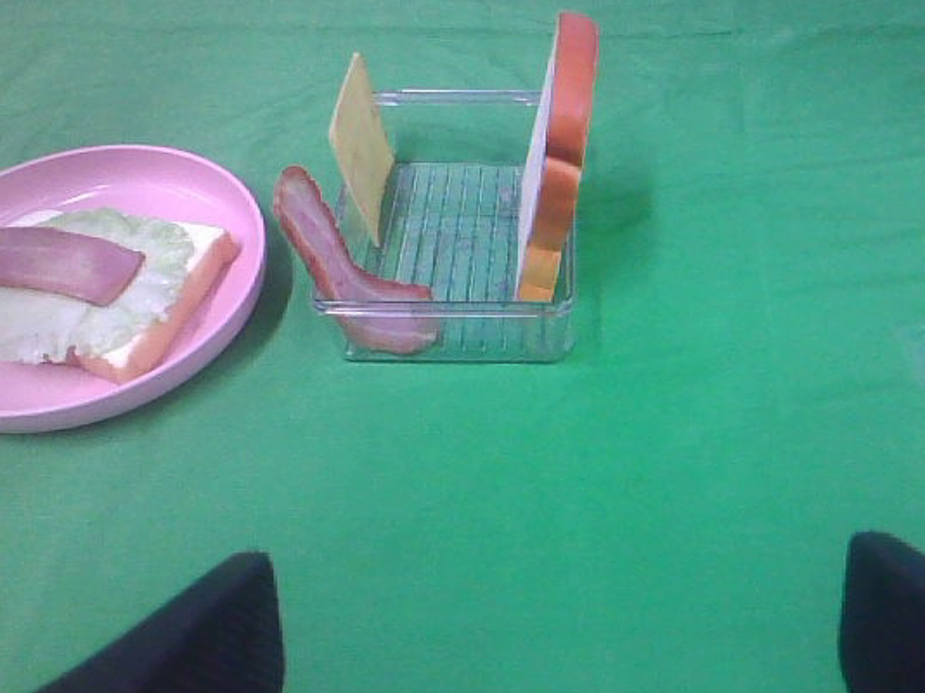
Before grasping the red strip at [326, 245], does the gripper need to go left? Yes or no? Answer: yes
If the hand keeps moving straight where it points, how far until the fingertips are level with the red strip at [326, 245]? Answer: 0.336 m
